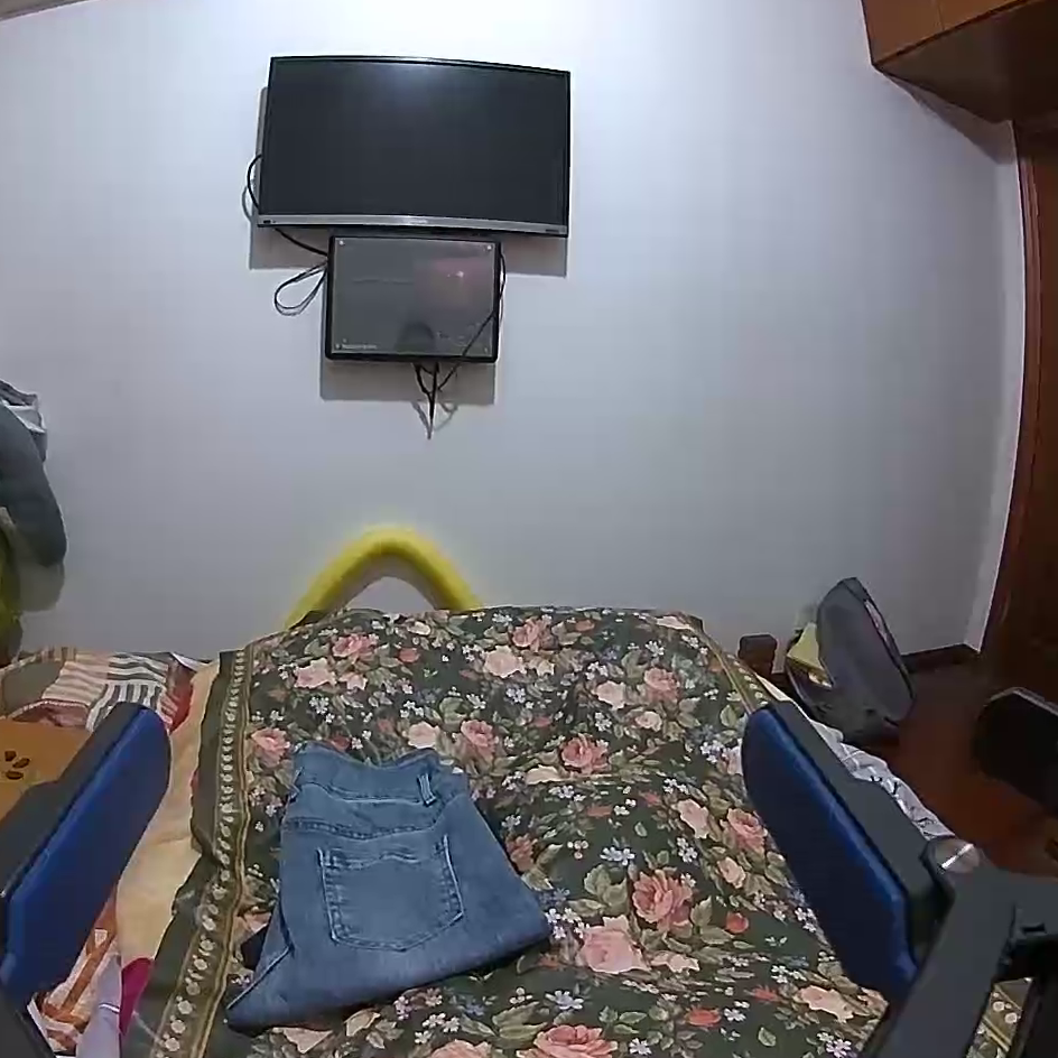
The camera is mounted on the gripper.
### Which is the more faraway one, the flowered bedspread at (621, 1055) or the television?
The television is deeper.

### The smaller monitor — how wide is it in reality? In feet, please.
1.3 feet, roughly.

